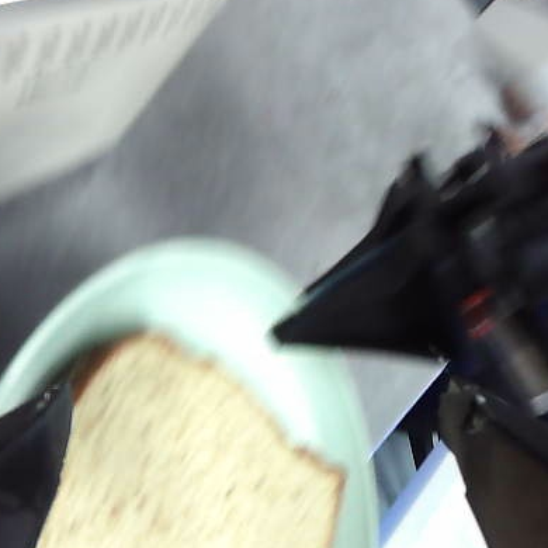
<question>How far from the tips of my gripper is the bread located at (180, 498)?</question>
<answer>It's 12.3 cm.</answer>
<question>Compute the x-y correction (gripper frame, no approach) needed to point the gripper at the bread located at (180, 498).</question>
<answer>Shift 2.9 cm left and 9.0 cm down.</answer>
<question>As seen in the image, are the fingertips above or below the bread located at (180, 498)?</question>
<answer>In the image, the fingertips are above the bread located at (180, 498).</answer>
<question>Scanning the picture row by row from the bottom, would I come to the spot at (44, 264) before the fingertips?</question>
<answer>No.</answer>
